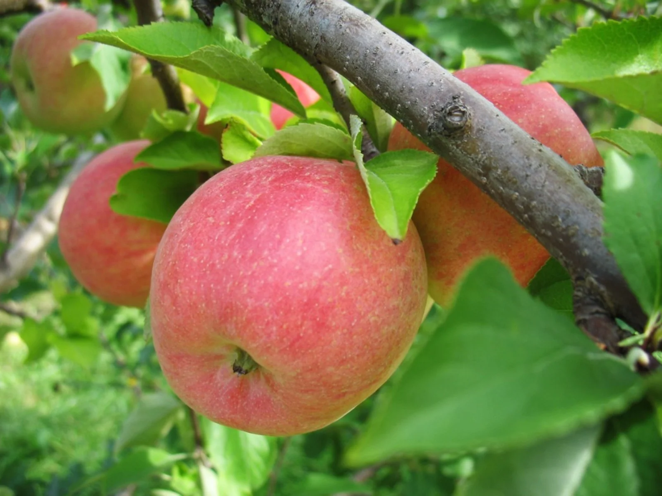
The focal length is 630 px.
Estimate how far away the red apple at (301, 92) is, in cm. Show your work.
Endpoints: (271, 121), (314, 89)
True span ≈ 2.4 cm
Span in pixels = √((314 - 271)² + (121 - 89)²) = 54 px
Depth = focal length × true span / span in pixels = 630 × 2.4 / 54 = 28.0 cm
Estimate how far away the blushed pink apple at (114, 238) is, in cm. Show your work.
Endpoints: (145, 139), (104, 301)
True span ≈ 7.3 cm
Span in pixels = √((145 - 104)² + (301 - 139)²) = 167 px
Depth = focal length × true span / span in pixels = 630 × 7.3 / 167 = 27.5 cm
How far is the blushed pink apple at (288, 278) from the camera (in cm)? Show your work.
Endpoints: (288, 155), (288, 435)
True span ≈ 7.3 cm
Span in pixels = 435 - 155 = 280 px
Depth = focal length × true span / span in pixels = 630 × 7.3 / 280 = 16.4 cm
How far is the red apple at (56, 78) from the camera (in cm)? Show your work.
Endpoints: (42, 13), (84, 131)
True span ≈ 7.3 cm
Span in pixels = √((84 - 42)² + (131 - 13)²) = 125 px
Depth = focal length × true span / span in pixels = 630 × 7.3 / 125 = 36.8 cm
